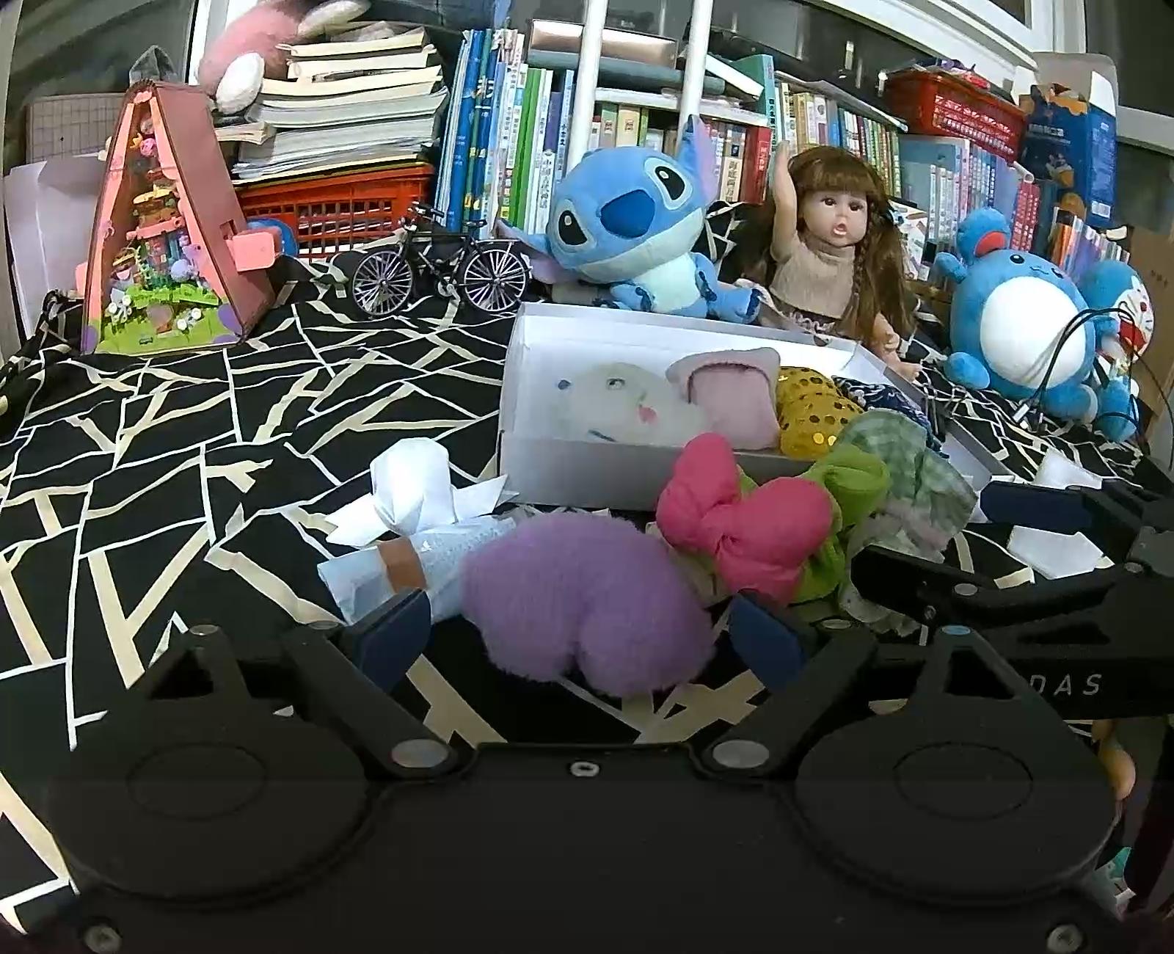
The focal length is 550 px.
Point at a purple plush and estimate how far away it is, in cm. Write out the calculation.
Location: (569, 591)
Endpoints: (462, 576), (711, 626)
Apparent span = sqrt((711 - 462)**2 + (626 - 576)**2) = 254 px
True span ~ 8.0 cm
Distance = focal length * true span / apparent span = 550 * 8.0 / 254 = 17.3 cm
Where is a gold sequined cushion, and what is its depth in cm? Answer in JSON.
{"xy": [813, 409], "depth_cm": 29.7}
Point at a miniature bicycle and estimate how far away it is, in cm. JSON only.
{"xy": [486, 276], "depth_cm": 51.6}
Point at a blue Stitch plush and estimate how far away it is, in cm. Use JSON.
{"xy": [625, 223], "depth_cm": 43.8}
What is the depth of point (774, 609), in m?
0.119
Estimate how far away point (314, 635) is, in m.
0.085
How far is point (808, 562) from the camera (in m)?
0.180
